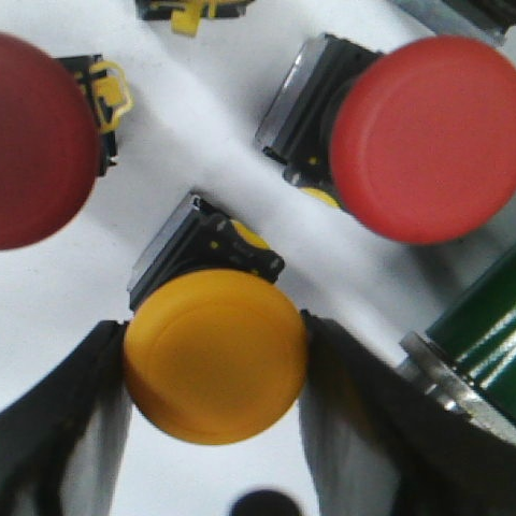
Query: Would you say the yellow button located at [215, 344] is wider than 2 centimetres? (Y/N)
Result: Y
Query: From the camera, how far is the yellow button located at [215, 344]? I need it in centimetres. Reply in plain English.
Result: The yellow button located at [215, 344] lies at roughly 10.8 centimetres from the camera.
